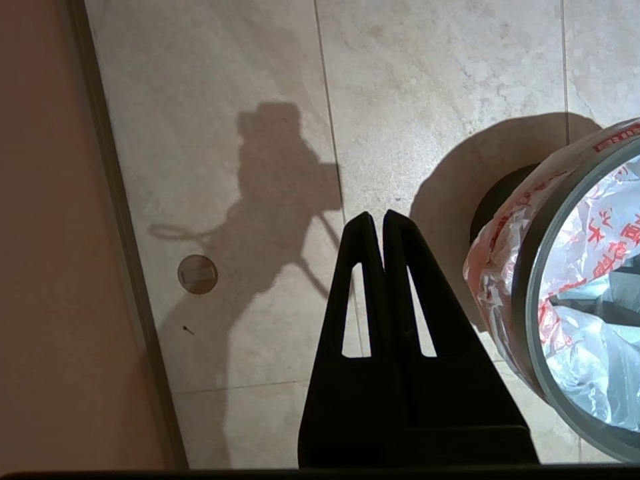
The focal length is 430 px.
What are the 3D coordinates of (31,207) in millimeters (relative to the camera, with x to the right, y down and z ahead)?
(-309, -35, 474)

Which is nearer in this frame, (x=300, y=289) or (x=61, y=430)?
(x=61, y=430)

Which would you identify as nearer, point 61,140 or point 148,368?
point 61,140

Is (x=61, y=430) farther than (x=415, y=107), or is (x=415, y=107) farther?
(x=415, y=107)

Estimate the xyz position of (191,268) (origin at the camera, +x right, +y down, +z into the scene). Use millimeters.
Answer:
(-193, 42, 658)

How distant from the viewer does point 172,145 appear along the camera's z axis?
0.635 metres

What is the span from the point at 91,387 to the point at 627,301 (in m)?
0.585

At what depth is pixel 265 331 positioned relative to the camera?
66.1 centimetres

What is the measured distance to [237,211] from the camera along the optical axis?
0.638 m

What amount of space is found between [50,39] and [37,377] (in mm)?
406

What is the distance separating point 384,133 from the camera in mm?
599

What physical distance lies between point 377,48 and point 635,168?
0.372 metres

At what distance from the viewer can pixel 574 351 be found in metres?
0.361

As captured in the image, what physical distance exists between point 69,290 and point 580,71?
27.41 inches

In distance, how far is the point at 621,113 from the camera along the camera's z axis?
560 mm

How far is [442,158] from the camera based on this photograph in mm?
596

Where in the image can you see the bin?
[497,196]

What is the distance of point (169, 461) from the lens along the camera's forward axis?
2.201 ft
